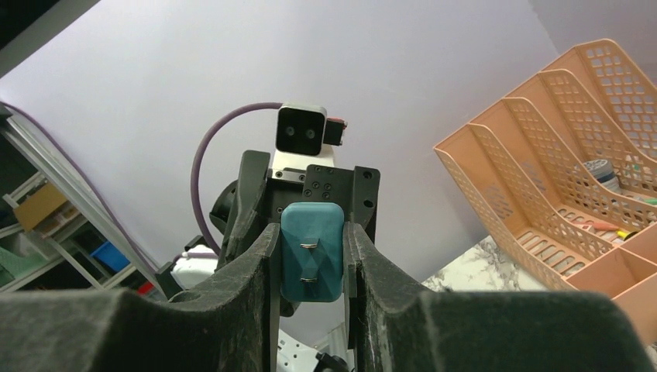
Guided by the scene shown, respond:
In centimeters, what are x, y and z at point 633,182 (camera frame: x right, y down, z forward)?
(54.0, -1.0, 59.2)

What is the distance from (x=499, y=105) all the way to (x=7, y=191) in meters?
2.843

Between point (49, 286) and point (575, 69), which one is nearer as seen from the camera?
point (575, 69)

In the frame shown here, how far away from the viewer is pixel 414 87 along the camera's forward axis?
0.746m

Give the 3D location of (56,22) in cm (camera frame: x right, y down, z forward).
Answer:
(-172.2, -104.1, 208.0)

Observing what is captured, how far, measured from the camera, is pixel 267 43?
71.0 cm

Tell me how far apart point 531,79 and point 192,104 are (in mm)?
689

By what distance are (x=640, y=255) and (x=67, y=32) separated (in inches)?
42.03

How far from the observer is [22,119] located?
70.7 centimetres

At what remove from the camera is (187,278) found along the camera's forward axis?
49.3cm

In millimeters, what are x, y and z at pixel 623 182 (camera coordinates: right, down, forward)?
(539, -11, 612)

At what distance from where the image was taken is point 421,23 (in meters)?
0.719

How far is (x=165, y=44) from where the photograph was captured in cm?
69.8

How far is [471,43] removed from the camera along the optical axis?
2.405 feet

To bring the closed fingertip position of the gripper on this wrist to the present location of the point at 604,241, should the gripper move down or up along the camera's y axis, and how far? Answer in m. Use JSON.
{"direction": "down", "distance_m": 0.057}

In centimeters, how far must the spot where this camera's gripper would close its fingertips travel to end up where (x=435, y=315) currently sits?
11.4

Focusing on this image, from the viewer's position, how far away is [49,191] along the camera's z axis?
198.3 centimetres

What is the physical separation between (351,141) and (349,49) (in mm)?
196

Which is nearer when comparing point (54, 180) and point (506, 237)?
point (506, 237)

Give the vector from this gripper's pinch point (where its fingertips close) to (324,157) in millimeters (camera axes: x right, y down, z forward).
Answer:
(1, -46, 156)

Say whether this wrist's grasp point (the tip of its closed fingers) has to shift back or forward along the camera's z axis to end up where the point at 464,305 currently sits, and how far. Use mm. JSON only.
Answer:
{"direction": "back", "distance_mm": 115}

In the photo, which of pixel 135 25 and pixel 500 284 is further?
pixel 135 25

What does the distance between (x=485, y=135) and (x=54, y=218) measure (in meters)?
2.482

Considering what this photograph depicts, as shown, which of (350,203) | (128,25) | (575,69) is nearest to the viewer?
(350,203)

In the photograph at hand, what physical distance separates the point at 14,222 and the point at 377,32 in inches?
105.22

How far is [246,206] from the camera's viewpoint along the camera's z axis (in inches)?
8.93

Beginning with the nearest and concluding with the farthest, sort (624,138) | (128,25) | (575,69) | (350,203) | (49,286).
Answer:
1. (350,203)
2. (624,138)
3. (575,69)
4. (128,25)
5. (49,286)
